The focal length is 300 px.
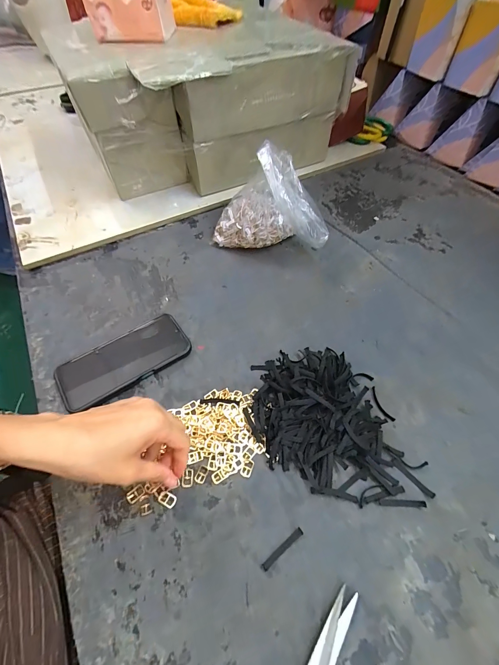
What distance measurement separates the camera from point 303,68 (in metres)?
0.507

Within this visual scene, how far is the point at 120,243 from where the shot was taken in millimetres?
543

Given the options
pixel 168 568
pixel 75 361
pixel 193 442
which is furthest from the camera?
pixel 75 361

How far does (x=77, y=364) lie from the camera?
40.5cm

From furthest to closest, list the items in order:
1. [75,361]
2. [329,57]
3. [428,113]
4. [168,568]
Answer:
[428,113]
[329,57]
[75,361]
[168,568]

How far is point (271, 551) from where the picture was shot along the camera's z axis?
11.41 inches

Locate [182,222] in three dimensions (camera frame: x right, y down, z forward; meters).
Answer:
(-0.127, -0.210, 0.571)

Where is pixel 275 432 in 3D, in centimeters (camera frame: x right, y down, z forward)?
(3.0, 11.1, 33.5)

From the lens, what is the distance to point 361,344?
42.1 centimetres

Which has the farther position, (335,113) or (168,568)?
(335,113)

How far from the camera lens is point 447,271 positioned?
0.495 meters

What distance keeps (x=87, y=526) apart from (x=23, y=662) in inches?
4.00

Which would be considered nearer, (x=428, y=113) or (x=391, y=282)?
(x=391, y=282)

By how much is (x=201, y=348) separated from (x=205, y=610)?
27.0cm

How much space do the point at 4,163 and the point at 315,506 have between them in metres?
0.946

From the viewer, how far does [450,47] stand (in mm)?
577

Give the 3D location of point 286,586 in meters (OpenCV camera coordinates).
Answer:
(0.034, 0.234, 0.275)

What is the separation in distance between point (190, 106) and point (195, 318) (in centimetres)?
33.1

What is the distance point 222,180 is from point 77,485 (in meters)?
0.553

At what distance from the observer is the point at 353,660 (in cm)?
24.9

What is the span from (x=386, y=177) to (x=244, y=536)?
0.723 meters

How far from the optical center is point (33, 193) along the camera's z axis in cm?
61.3

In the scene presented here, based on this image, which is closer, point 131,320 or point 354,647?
point 354,647
